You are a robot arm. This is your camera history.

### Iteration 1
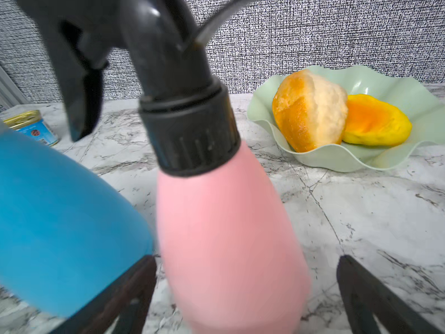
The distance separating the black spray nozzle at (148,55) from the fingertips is 9.3 centimetres.
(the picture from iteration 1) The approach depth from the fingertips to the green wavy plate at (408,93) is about 19.8 centimetres.

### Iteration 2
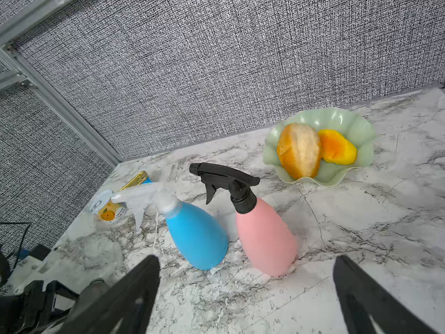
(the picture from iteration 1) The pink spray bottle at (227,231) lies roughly 3.4 centimetres from the fingertips.

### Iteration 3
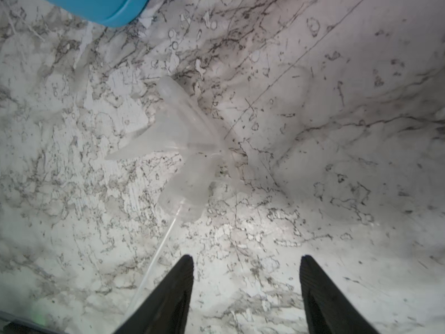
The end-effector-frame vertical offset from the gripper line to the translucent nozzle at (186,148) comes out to 3.0 centimetres up.
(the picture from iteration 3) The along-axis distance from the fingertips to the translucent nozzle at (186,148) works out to 7.3 centimetres.
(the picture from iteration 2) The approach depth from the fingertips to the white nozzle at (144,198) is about 16.2 centimetres.
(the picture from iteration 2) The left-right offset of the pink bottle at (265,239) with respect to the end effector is 2.3 centimetres right.
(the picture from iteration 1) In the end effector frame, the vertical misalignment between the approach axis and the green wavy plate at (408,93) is 5.2 centimetres up.
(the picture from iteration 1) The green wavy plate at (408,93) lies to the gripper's right.
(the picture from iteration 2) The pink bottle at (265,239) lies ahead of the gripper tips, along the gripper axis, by 13.0 centimetres.
